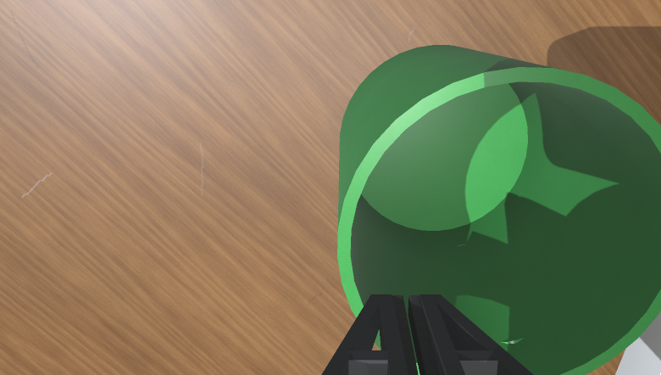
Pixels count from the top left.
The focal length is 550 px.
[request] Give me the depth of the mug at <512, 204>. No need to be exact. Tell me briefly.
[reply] Somewhere near 220 millimeters.
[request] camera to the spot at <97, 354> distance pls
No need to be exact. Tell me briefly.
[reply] About 260 millimeters from the camera.
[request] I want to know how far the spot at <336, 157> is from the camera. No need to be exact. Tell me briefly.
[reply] Approximately 230 millimeters.
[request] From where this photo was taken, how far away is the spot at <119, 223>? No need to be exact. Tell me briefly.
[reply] About 241 millimeters.
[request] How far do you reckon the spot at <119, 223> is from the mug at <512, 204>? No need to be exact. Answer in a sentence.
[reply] It comes to 167 millimeters.
